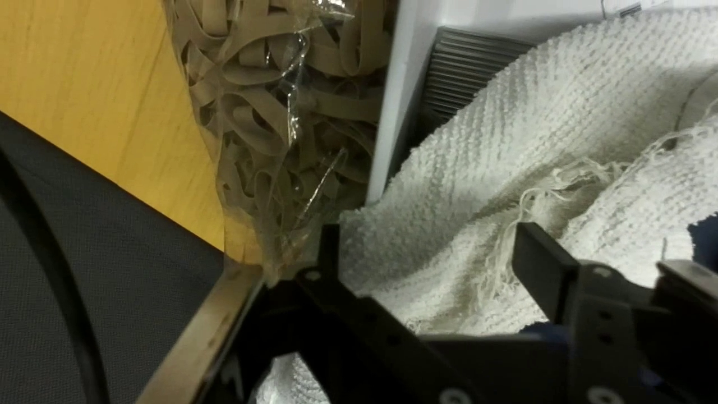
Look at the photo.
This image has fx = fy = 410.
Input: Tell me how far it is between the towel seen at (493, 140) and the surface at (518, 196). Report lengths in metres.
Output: 0.032 metres.
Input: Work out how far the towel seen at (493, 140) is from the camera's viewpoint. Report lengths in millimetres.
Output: 181 millimetres.
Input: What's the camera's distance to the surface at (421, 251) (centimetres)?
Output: 18.3 centimetres.
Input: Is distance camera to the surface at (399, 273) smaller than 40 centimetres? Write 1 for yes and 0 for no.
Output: 1
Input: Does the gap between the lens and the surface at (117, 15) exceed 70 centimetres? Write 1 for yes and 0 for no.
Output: 0
